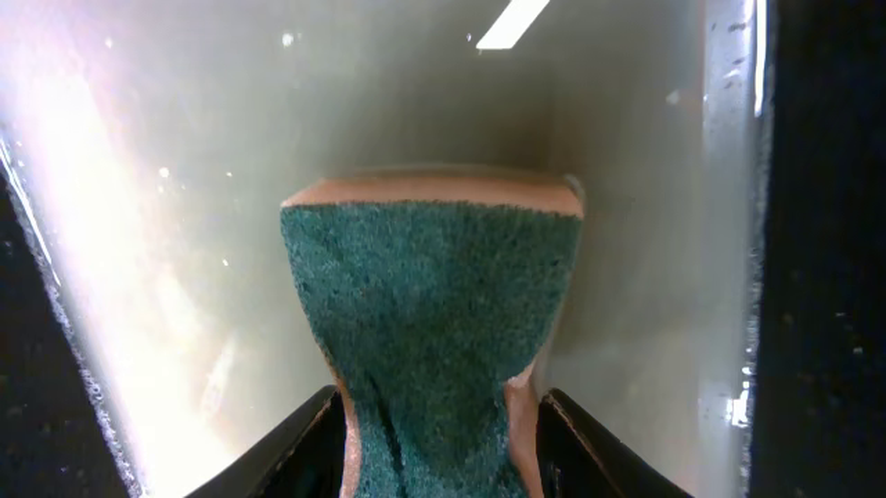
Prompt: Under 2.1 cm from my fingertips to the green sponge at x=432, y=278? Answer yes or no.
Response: no

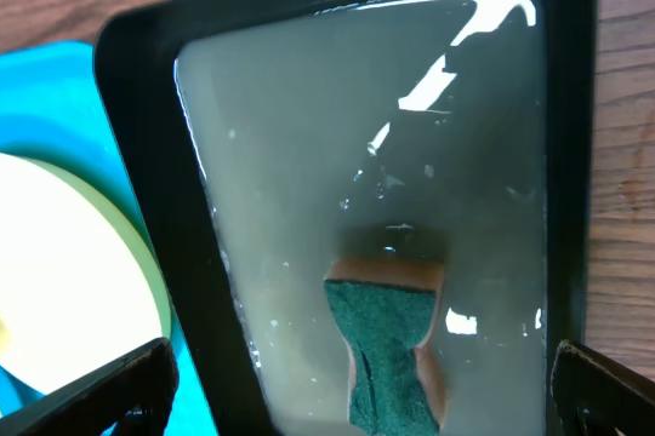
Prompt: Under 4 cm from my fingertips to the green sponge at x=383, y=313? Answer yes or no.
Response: no

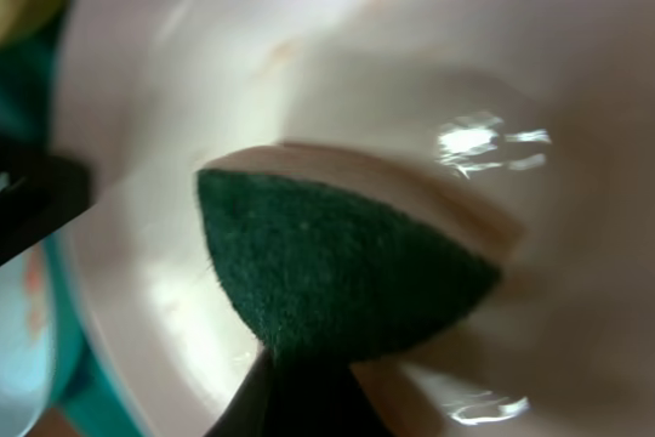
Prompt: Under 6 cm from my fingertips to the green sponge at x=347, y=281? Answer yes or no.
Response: yes

